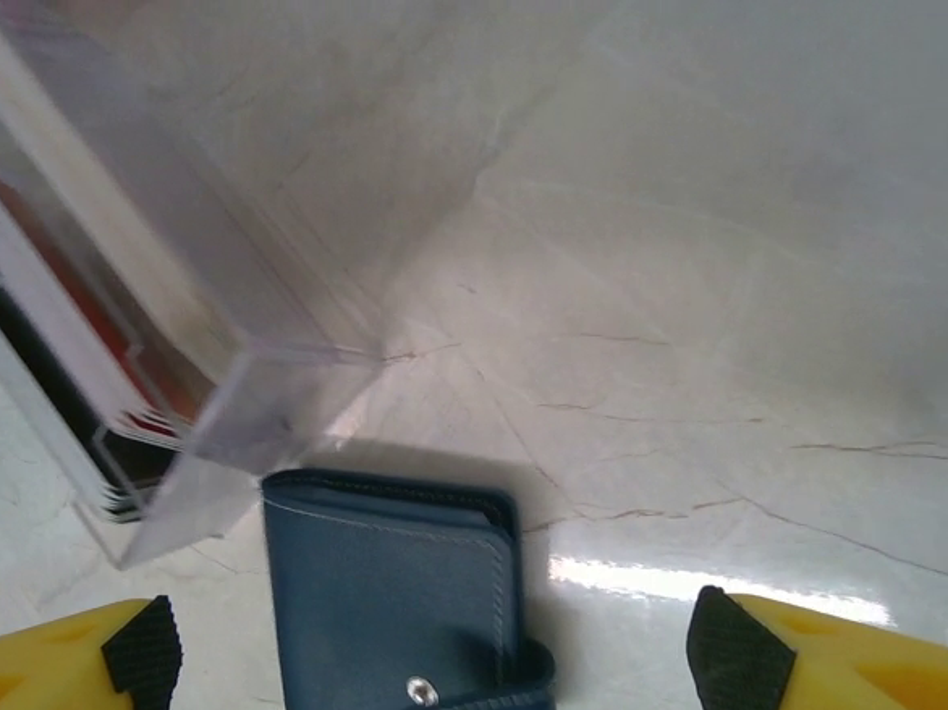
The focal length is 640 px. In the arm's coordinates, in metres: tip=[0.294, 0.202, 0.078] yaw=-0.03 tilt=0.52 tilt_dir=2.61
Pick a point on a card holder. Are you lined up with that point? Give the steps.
Card holder: pixel (416, 675)
Spot straight below the gripper: (561, 481)
Gap right in the image ≈ -0.033 m
Gap up in the image ≈ -0.054 m
Image right, in the arm's axes = (cos(yaw), sin(yaw)) = (cos(-0.03), sin(-0.03)) = (1.000, -0.030)
Image up, in the arm's axes = (-sin(yaw), cos(yaw)) = (0.030, 1.000)
Move = gap right × image right + gap up × image up = -0.033 × (1.000, -0.030) + (-0.054) × (0.030, 1.000) = (-0.035, -0.053) m
New position = tip + move = (0.294, 0.202) + (-0.035, -0.053) = (0.259, 0.149) m
Length of the move = √((-0.035)² + (-0.053)²) = 0.064 m
Lined up (within 0.02 m)? 0.064 ≥ 0.02, so no
